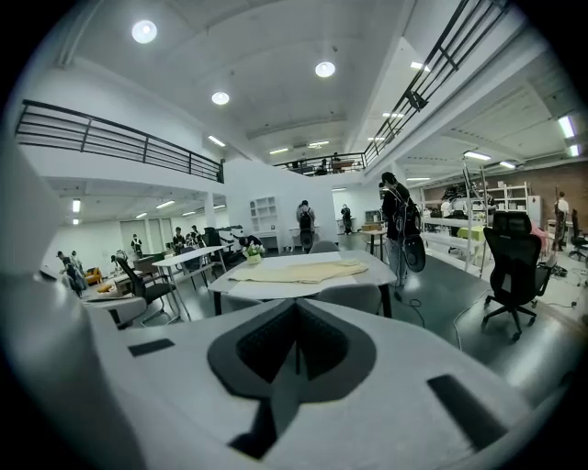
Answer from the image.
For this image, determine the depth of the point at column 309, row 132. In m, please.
7.172 metres.
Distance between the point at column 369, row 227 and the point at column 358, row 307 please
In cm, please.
Approximately 201.8 centimetres.
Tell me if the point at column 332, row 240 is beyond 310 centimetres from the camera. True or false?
true
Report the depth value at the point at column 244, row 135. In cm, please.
About 701.2 centimetres.
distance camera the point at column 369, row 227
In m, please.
The point at column 369, row 227 sits about 2.276 metres away.
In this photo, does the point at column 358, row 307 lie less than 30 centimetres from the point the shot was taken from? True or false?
false
